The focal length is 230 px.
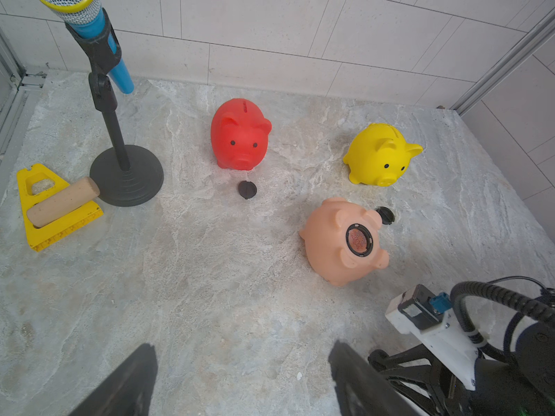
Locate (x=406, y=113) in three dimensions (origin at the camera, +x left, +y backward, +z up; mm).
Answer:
(-347, -709, 241)

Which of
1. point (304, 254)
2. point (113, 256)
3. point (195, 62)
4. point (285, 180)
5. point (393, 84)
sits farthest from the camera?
point (393, 84)

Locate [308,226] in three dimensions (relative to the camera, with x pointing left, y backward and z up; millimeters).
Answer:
(-46, -378, -28)

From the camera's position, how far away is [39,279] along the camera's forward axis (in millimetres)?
253

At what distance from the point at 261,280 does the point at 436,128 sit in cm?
65.9

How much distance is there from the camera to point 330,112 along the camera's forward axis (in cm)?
60.9

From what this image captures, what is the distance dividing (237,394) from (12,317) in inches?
11.10

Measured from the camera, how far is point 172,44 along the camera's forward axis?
47.8 cm

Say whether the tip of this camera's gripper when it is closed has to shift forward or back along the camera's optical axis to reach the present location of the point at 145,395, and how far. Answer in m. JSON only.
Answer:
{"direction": "back", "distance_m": 0.017}

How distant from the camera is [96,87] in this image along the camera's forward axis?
0.777ft

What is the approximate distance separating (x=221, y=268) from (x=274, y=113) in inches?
14.27

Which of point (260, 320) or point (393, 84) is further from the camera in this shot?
point (393, 84)

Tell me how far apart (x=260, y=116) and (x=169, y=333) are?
0.336 m

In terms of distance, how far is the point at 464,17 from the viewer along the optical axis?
0.614 metres

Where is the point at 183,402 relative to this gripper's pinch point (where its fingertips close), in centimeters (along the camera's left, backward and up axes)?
(9.6, -15.6, -15.7)

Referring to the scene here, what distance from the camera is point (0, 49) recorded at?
0.366 meters

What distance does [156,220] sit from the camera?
338 millimetres

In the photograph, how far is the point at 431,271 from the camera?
1.518 ft

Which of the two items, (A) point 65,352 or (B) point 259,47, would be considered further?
(B) point 259,47

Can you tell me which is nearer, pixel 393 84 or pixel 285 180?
pixel 285 180

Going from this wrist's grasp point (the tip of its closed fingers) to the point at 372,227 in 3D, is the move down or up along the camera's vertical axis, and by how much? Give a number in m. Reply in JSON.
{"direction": "up", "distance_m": 0.028}

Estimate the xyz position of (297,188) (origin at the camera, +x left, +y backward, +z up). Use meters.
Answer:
(-0.035, -0.458, 0.033)

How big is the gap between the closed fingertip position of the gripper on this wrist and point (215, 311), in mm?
239

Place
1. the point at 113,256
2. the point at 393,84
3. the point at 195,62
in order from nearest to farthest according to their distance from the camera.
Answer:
the point at 113,256 → the point at 195,62 → the point at 393,84

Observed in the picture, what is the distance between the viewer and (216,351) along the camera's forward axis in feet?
0.930

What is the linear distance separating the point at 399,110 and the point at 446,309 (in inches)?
23.29

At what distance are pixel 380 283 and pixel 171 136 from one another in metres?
0.447
